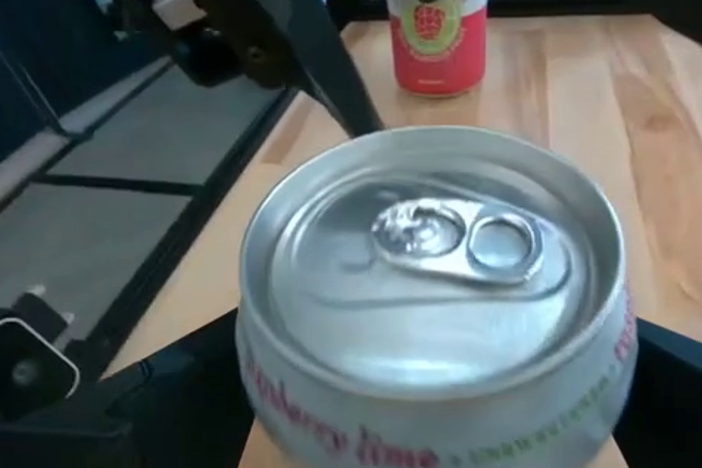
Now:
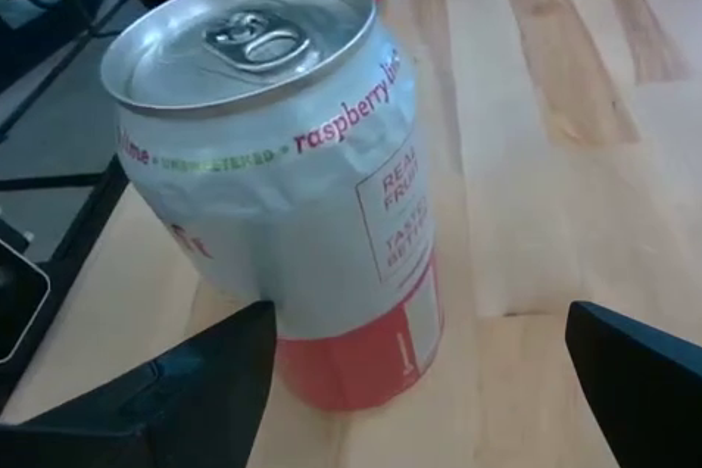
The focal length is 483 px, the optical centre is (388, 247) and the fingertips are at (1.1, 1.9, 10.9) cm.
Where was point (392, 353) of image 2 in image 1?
out of view
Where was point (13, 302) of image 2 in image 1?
[35, 400]
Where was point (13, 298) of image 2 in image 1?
[37, 396]
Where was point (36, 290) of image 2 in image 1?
[63, 384]
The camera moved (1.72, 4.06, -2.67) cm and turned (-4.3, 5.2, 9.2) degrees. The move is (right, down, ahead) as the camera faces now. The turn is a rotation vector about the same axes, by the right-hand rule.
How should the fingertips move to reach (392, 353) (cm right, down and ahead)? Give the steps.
Match in image 1: out of view, so can't triangulate
Depth by eye ~ 14.4 cm
Right of the camera = (x - centre x) * depth / focal length = (392 - 388) * 14.4 / 483 = 0.1 cm
Down from the camera = (y - centre y) * depth / focal length = (353 - 247) * 14.4 / 483 = 3.2 cm
From the fingertips = (right, down, depth) - fingertips = (0.1, 3.2, 14.4) - (1.1, 1.9, 10.9) = (-1.0, 1.3, 3.5) cm
Would the fingertips close on that exact spot? no
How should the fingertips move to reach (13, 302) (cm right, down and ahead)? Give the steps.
Match in image 1: (35, 400)
Lens distortion: small
With the camera's turn undone = (35, 400) rotated by (4.3, -5.2, -9.2) degrees = (2, 430)
Disparity in y = 430 - 302 = 128 px
Pixels from centre = 430 - 247 = 183 px
Depth = (focal length * move down - pixels from centre * move ahead) / disparity = (483 * 4.06 - 183 * (-2.67)) / 128 = (1960.98 - (-488.61)) / 128 = 2449.59 / 128 = 19.1 cm
Right of the camera ~ -15.0 cm
Down from the camera ~ 2.2 cm
From the fingertips = (right, down, depth) - fingertips = (-15.0, 2.2, 19.1) - (1.1, 1.9, 10.9) = (-16.1, 0.3, 8.2) cm
Would the fingertips close on that exact spot? no
